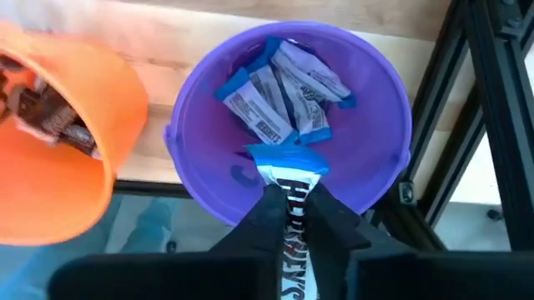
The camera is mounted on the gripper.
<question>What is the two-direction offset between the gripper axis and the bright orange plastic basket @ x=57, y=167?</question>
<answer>Shift 20.9 cm to the left and 4.6 cm down.</answer>
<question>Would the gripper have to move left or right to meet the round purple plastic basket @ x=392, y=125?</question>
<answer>Easy: right.</answer>
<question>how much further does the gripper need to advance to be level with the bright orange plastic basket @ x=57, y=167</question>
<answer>13.0 cm more.</answer>
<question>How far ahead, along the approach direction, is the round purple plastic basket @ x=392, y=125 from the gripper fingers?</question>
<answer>7.8 cm more.</answer>
